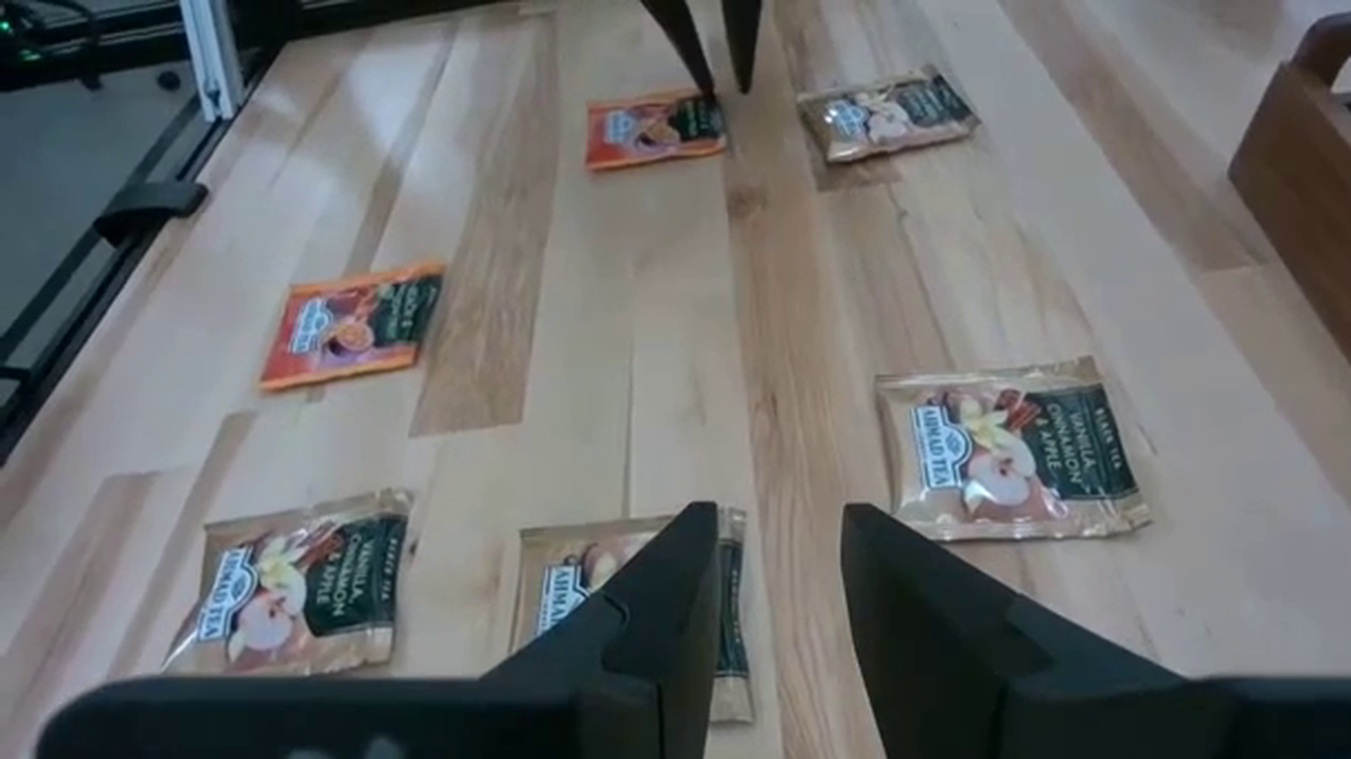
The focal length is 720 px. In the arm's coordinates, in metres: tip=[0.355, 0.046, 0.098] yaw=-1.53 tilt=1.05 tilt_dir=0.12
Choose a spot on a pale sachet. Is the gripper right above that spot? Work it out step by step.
Pale sachet: at (1010, 451)
Spot straight below the gripper: (801, 732)
Error right in the image ≈ 0.074 m
Error up in the image ≈ 0.082 m
Image right, in the arm's axes = (cos(yaw), sin(yaw)) = (cos(-1.53), sin(-1.53)) = (0.041, -0.999)
Image up, in the arm's axes = (-sin(yaw), cos(yaw)) = (0.999, 0.041)
Move = error right × image right + error up × image up = 0.074 × (0.041, -0.999) + 0.082 × (0.999, 0.041) = (0.085, -0.071) m
Goal = tip + move = (0.355, 0.046) + (0.085, -0.071) = (0.440, -0.025) m
Length of the move = √(0.085² + (-0.071)²) = 0.111 m
Lined up (within 0.02 m)? 0.111 ≥ 0.02, so no
